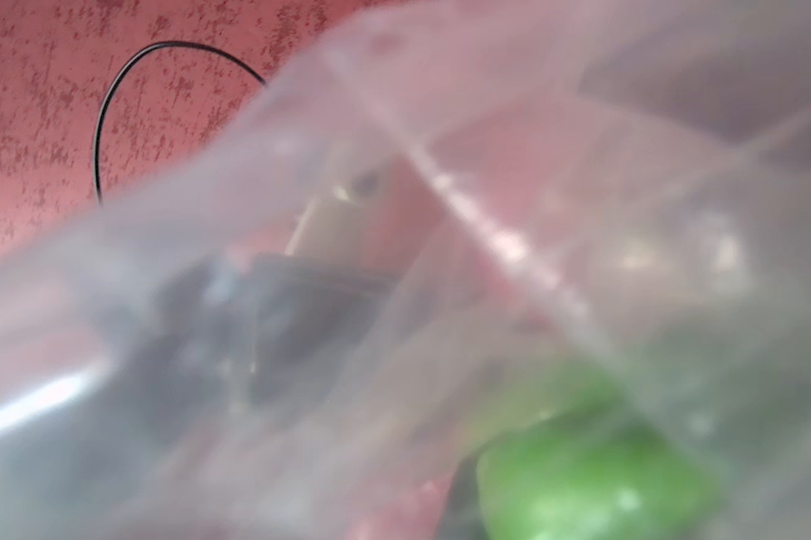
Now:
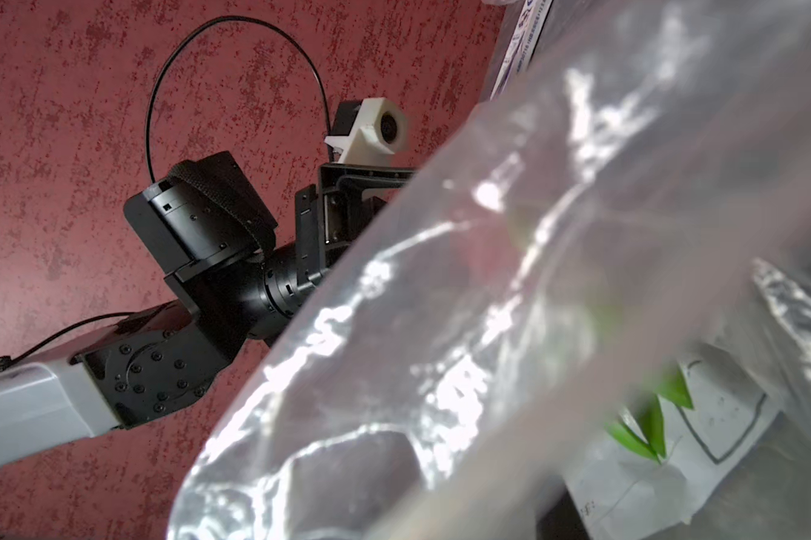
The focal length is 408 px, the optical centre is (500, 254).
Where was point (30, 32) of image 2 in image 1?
[38, 0]
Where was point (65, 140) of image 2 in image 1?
[80, 122]
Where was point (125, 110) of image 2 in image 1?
[141, 88]
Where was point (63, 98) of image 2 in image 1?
[77, 76]
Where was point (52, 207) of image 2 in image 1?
[71, 195]
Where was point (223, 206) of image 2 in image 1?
moved
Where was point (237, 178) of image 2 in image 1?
moved
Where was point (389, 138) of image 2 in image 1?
moved
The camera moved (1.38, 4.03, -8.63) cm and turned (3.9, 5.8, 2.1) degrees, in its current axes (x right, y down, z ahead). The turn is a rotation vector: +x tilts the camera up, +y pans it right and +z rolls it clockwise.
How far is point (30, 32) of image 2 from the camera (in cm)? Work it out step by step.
Same point in image 1: (38, 0)
Lens distortion: small, but non-square pixels can throw off triangulation
Depth by eye ≈ 49.3 cm
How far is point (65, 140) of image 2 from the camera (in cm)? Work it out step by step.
Same point in image 1: (80, 122)
Lens distortion: small, but non-square pixels can throw off triangulation
Depth by eye ≈ 51.7 cm
